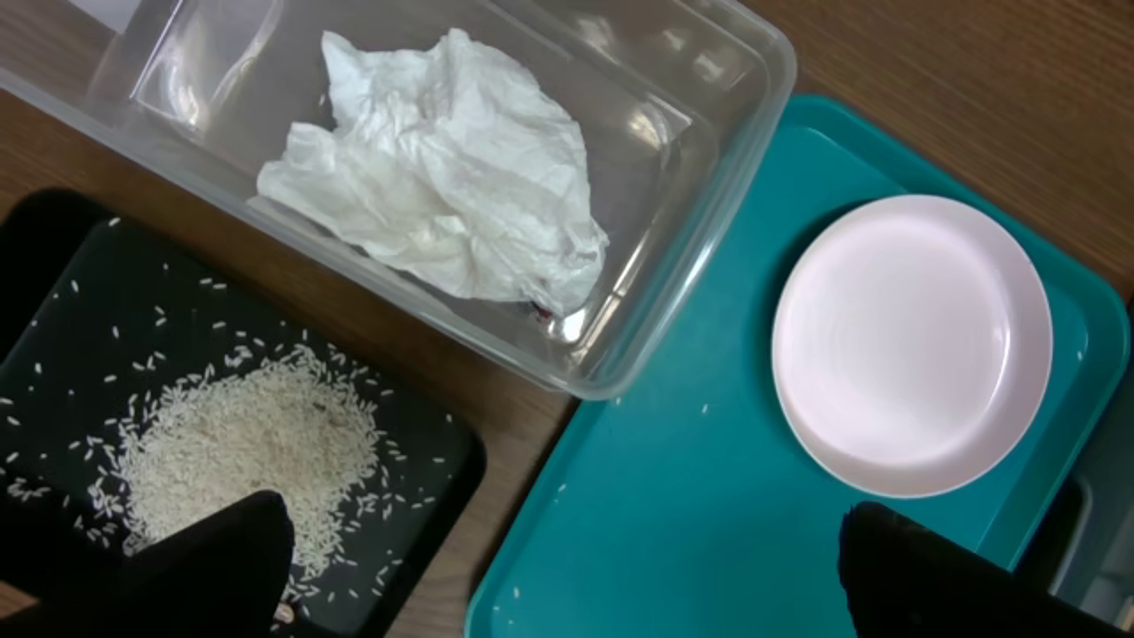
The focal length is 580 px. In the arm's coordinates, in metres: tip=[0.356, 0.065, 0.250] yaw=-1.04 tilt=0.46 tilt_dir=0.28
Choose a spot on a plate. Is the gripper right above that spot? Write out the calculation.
Plate: pixel (911, 334)
Where the gripper would land: (515, 370)
Offset right in the picture ~ 0.258 m
Offset up in the picture ~ 0.024 m
Picture right, in the arm's axes = (cos(yaw), sin(yaw)) = (cos(-1.04), sin(-1.04)) = (0.506, -0.862)
Picture up, in the arm's axes = (-sin(yaw), cos(yaw)) = (0.862, 0.506)
Move = offset right * picture right + offset up * picture up = 0.258 * (0.506, -0.862) + 0.024 * (0.862, 0.506) = (0.151, -0.210) m
New position = tip + move = (0.356, 0.065) + (0.151, -0.210) = (0.507, -0.145) m
Distance to move = sqrt(0.151**2 + (-0.210)**2) = 0.259 m
Lined up (within 0.02 m)? 0.259 >= 0.02, so no
